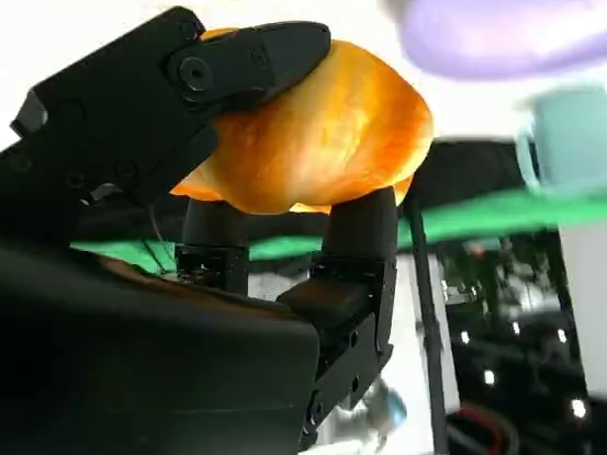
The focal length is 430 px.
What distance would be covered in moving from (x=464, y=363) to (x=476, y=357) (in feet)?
0.40

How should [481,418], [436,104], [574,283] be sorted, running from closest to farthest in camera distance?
[436,104] < [574,283] < [481,418]

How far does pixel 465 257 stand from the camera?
3.84 metres

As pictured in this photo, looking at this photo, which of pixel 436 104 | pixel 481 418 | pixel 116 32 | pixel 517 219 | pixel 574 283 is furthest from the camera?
pixel 481 418

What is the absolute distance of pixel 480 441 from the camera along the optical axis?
3.34m

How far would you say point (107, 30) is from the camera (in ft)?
0.74

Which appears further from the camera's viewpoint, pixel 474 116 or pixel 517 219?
pixel 517 219

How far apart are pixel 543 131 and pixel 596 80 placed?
5.9 centimetres

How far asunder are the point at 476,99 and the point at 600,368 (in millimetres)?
2541

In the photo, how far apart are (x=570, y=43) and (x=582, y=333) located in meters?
2.61

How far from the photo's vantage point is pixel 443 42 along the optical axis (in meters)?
0.25

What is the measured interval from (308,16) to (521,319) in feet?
13.71

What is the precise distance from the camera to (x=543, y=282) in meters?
3.80

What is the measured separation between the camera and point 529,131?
1.362ft

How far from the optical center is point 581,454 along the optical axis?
3070 mm

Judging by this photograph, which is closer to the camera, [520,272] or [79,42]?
[79,42]

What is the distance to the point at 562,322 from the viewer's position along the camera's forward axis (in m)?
3.80

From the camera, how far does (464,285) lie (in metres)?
3.83

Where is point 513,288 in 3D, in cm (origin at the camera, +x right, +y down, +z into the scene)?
(188.6, 55.4, 381.3)

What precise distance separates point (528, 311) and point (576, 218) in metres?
3.30

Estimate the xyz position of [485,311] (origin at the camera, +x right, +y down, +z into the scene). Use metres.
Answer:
(1.632, 0.758, 3.810)

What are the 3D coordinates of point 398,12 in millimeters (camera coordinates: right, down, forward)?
(52, -118, 230)
